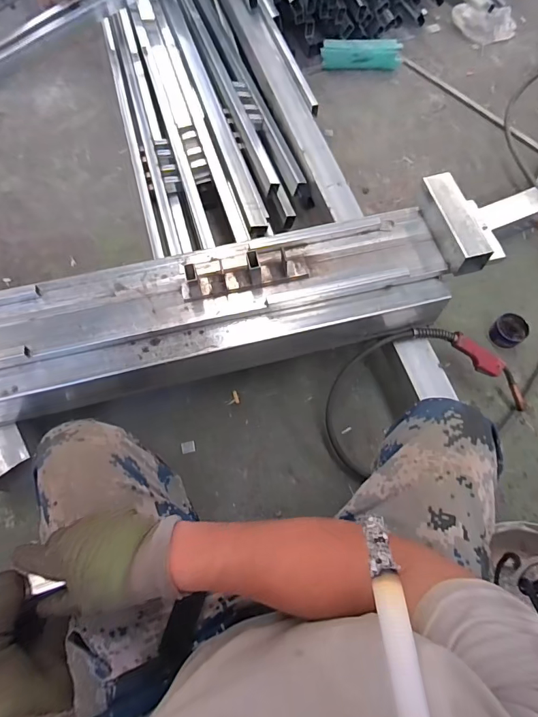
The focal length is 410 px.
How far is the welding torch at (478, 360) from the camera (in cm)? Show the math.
Edges: (414, 328), (525, 406)
Physical span ≈ 31.2 cm
Span in the image = sqrt((525 - 414)^2 + (406 - 328)^2) = 136 px
Distance from the camera = focal length * physical span / span in the image = 410 * 31.2 / 136 = 94.1 cm
